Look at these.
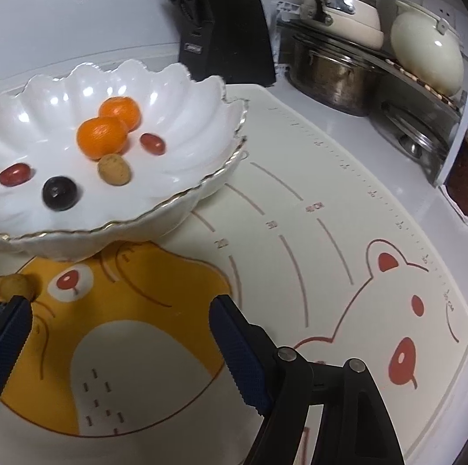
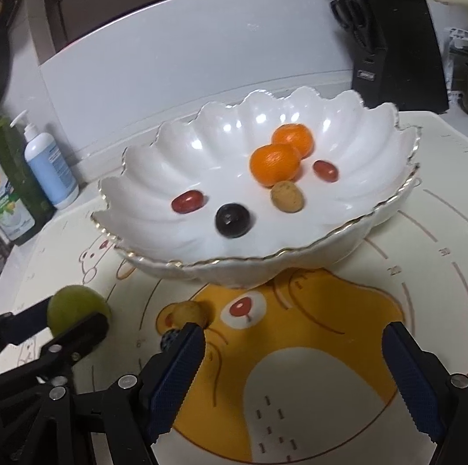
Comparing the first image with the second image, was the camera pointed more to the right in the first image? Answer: yes
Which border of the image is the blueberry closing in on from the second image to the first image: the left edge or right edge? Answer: left edge
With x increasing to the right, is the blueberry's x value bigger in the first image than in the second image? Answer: no
